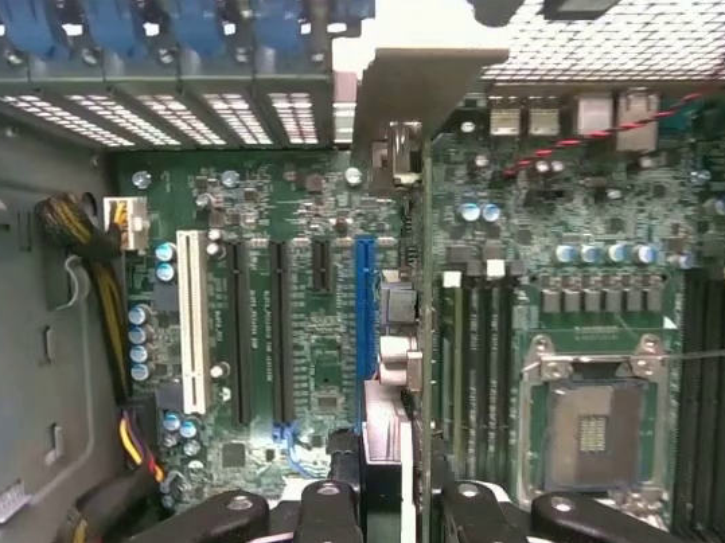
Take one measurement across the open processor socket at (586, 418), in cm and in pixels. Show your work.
Actual span: about 7.8 cm
Endpoints: (518, 418), (667, 418)
Span in the image = 667 - 518 = 149 px
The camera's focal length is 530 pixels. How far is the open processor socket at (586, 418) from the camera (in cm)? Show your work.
Depth = focal length * actual span / span in the image = 530 * 7.8 / 149 = 27.7 cm
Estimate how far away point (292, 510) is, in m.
0.11
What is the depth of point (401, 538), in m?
0.12
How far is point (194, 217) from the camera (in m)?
0.25
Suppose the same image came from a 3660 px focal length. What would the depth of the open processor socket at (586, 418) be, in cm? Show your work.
Depth = focal length * actual span / span in the image = 3660 * 7.8 / 149 = 191.6 cm
